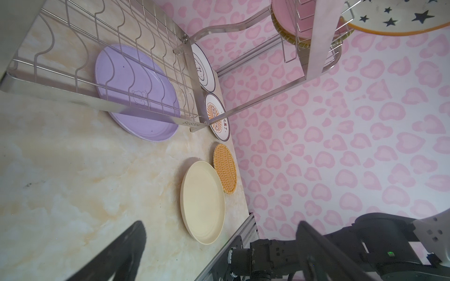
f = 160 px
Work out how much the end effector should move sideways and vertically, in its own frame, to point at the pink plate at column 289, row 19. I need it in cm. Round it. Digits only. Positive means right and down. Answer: [14, -15]
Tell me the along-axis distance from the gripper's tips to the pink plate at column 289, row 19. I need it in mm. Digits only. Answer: 310
